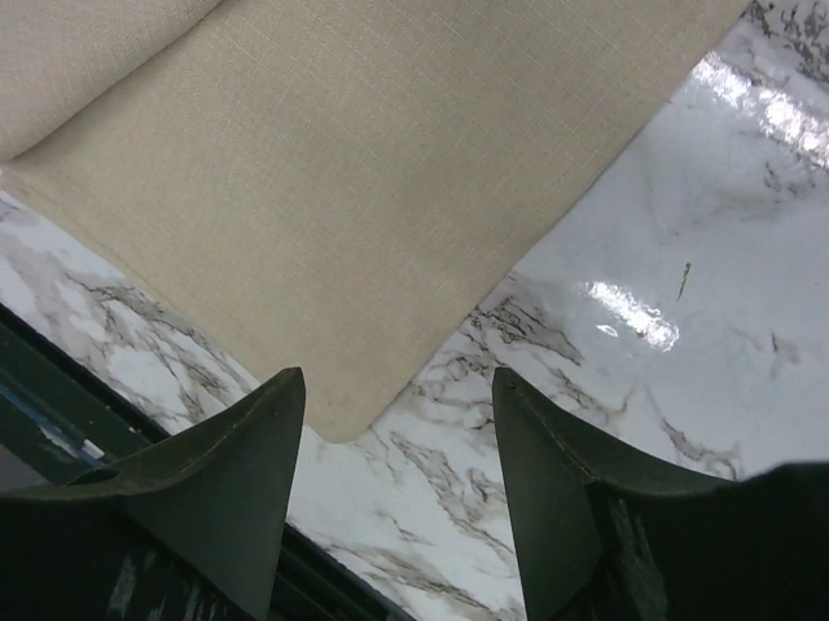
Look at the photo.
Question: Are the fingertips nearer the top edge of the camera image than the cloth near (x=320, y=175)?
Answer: no

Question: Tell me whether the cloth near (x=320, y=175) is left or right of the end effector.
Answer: left

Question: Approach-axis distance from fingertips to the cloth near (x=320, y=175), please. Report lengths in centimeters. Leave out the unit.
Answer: 9.2

